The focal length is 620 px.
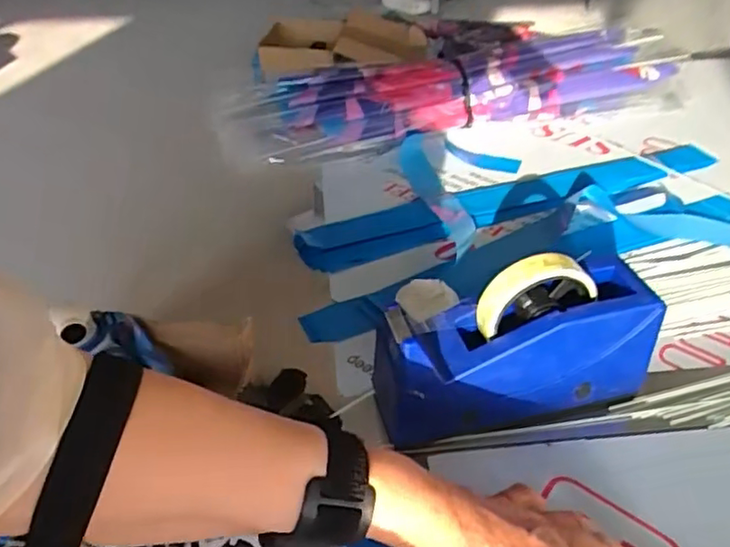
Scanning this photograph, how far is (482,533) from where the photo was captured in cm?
31.5

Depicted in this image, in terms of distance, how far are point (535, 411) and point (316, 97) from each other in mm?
485

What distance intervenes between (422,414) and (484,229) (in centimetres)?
28.6

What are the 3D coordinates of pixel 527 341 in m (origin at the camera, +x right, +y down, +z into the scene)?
(0.112, 0.047, 0.424)

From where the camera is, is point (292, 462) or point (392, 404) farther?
point (392, 404)

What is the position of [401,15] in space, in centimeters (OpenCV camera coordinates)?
(15.2, -107.1, 255.9)

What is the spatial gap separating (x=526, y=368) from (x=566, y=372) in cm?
3.5

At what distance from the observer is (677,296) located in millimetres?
578

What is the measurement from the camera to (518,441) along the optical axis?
463 mm

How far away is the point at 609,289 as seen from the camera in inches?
18.26

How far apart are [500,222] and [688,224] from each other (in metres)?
0.201

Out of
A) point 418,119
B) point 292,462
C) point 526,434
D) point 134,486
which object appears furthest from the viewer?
point 418,119

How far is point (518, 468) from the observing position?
1.469 ft

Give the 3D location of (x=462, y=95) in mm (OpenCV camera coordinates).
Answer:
(129, -237, 820)

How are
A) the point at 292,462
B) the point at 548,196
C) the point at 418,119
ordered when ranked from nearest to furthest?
the point at 292,462
the point at 548,196
the point at 418,119

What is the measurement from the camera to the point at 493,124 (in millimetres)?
846

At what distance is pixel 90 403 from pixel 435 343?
0.747ft

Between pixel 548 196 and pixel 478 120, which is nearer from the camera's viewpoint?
pixel 548 196

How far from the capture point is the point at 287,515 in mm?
286

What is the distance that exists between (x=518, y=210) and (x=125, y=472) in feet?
1.792

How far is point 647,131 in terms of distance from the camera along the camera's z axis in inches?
35.35

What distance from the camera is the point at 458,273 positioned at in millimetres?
619

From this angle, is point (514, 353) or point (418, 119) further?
point (418, 119)
